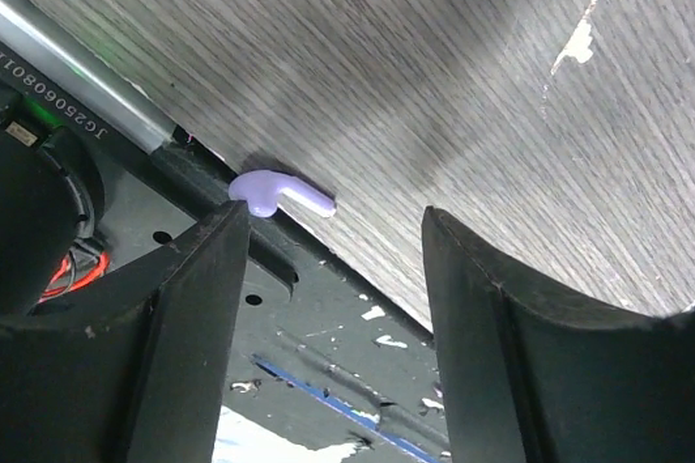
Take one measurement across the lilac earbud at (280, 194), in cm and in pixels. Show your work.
Actual span ≈ 2.9 cm
Edges: (229, 194), (324, 194)
Span in pixels = 324 - 229 = 95 px
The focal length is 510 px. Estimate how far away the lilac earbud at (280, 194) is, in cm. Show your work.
Depth = focal length × actual span / span in pixels = 510 × 2.9 / 95 = 15.6 cm
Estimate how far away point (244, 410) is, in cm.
24.0
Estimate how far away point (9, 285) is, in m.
0.115
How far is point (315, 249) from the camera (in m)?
0.178
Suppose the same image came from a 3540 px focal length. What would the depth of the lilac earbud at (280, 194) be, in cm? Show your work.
Depth = focal length × actual span / span in pixels = 3540 × 2.9 / 95 = 108.1 cm
